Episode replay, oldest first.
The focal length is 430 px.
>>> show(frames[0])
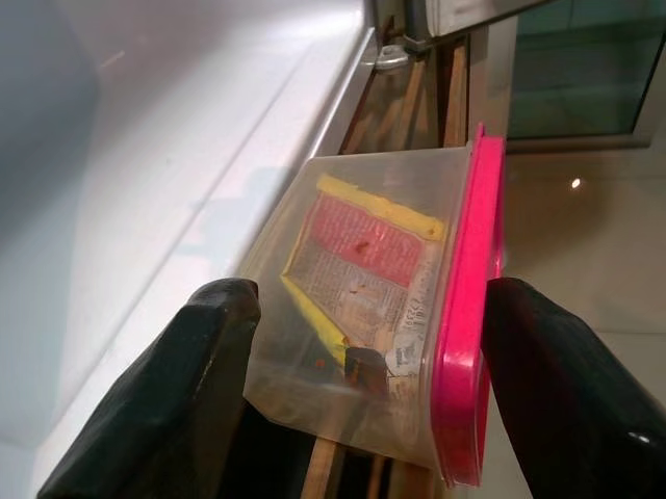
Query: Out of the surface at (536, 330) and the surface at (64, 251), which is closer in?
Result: the surface at (536, 330)
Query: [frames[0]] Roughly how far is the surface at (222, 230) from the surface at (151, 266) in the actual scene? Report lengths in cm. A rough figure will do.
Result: 3 cm
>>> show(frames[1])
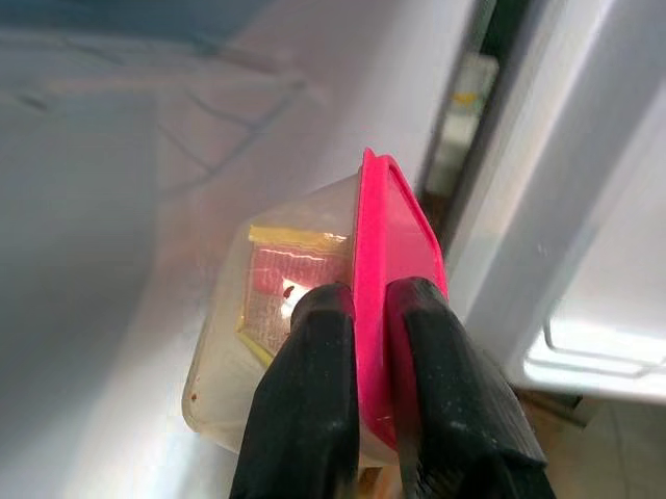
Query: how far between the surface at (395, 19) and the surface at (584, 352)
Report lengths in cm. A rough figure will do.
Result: 29 cm
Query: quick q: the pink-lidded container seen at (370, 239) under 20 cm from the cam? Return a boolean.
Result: true
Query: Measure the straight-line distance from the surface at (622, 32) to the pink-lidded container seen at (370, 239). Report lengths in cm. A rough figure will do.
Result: 24 cm
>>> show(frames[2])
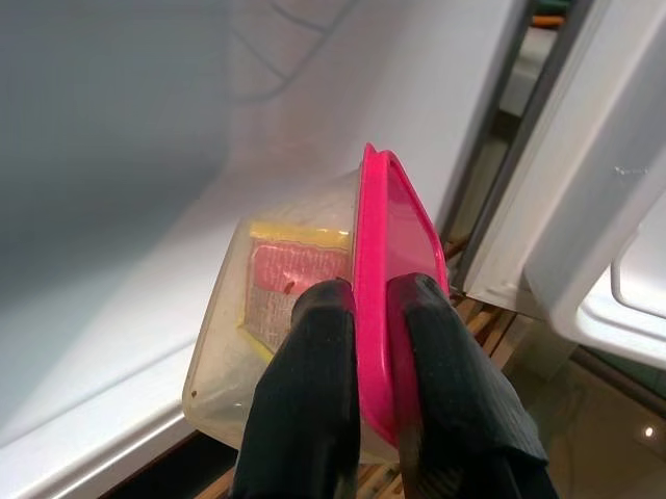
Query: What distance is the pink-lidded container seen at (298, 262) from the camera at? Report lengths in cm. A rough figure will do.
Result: 13 cm
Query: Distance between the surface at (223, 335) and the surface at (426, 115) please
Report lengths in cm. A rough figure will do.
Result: 23 cm
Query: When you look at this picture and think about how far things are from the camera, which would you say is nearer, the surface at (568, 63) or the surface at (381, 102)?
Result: the surface at (568, 63)
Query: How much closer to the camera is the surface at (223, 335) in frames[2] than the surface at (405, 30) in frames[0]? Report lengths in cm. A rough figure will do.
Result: 17 cm
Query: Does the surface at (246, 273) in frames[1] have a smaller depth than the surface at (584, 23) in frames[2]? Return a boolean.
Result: true
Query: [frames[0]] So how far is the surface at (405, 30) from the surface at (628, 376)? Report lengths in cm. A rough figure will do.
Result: 30 cm
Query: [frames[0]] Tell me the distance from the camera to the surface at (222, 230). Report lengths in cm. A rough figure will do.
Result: 17 cm
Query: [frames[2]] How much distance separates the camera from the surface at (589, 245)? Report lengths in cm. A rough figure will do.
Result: 25 cm
